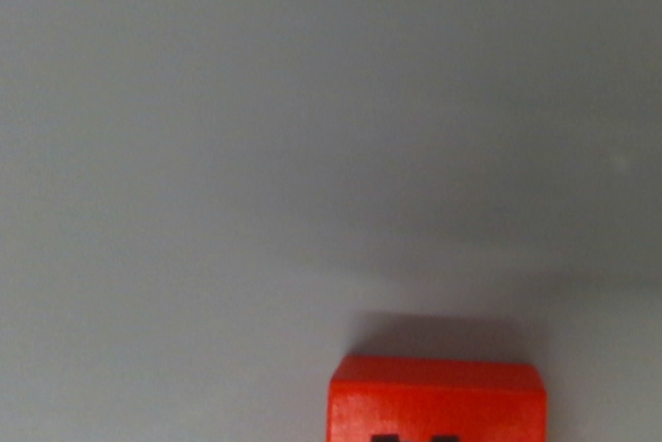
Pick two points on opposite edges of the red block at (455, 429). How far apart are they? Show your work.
Physical span ~ 4.3 cm
Edge pixels: (328, 426), (544, 432)
Apparent span = sqrt((544 - 328)**2 + (432 - 426)**2) = 216 px
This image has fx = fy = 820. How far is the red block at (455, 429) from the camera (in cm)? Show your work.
Depth = focal length * physical span / apparent span = 820 * 4.3 / 216 = 16.3 cm
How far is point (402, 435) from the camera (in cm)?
16.3
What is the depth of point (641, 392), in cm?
18.3
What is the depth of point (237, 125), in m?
0.18
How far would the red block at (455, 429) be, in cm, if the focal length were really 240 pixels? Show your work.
Depth = focal length * physical span / apparent span = 240 * 4.3 / 216 = 4.8 cm
